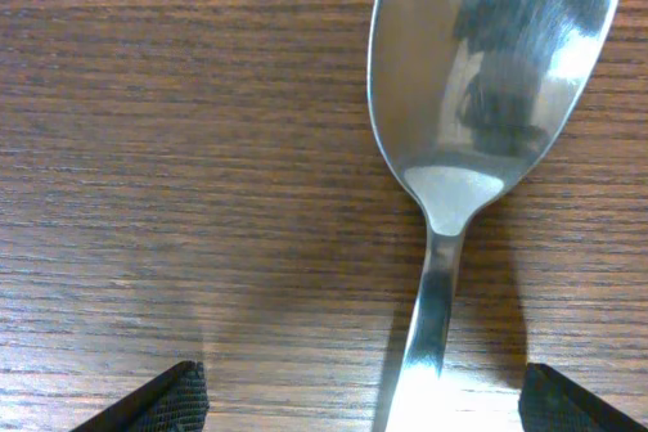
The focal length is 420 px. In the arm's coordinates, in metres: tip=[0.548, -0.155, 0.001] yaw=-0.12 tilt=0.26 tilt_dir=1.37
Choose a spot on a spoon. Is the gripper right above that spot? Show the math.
Spoon: at (485, 104)
Where the gripper would land: (357, 371)
Error right in the picture ~ 0.023 m
Error up in the picture ~ 0.060 m
Picture right, in the arm's axes = (cos(yaw), sin(yaw)) = (cos(-0.12), sin(-0.12)) = (0.993, -0.120)
Picture up, in the arm's axes = (-sin(yaw), cos(yaw)) = (0.120, 0.993)
Move = error right * picture right + error up * picture up = 0.023 * (0.993, -0.120) + 0.060 * (0.120, 0.993) = (0.030, 0.057) m
New position = tip + move = (0.548, -0.155) + (0.030, 0.057) = (0.578, -0.098) m
Length of the move = sqrt(0.030**2 + 0.057**2) = 0.064 m
Lined up (within 0.02 m)? 0.064 >= 0.02, so no
